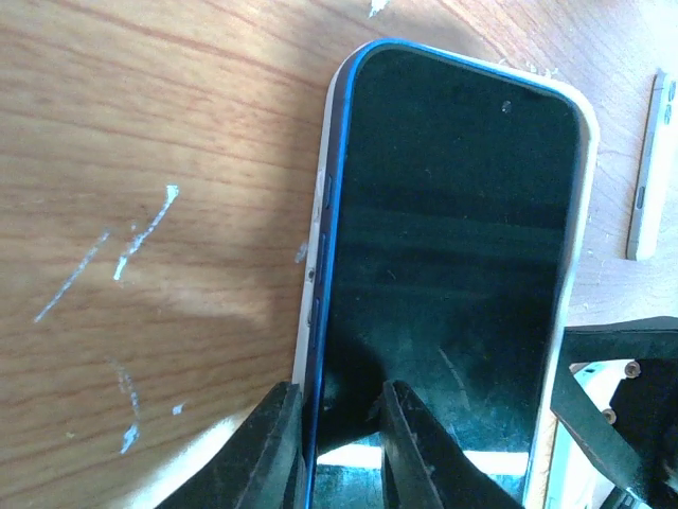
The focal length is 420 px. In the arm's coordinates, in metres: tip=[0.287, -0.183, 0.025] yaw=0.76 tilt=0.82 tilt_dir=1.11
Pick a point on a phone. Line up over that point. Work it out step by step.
Phone: pixel (458, 159)
Where the gripper would land: (341, 407)
Gap right in the image: about 0.029 m
Gap up in the image: about 0.057 m
Image right, in the arm's axes = (cos(yaw), sin(yaw)) = (cos(0.76), sin(0.76)) = (0.725, 0.689)
Image up, in the arm's axes = (-sin(yaw), cos(yaw)) = (-0.689, 0.725)
Move = gap right * image right + gap up * image up = 0.029 * (0.725, 0.689) + 0.057 * (-0.689, 0.725) = (-0.018, 0.061) m
New position = tip + move = (0.287, -0.183) + (-0.018, 0.061) = (0.269, -0.122) m
Length of the move = sqrt((-0.018)^2 + 0.061^2) = 0.064 m
Lined up before moving (within 0.02 m)? 0.064 >= 0.02, so no
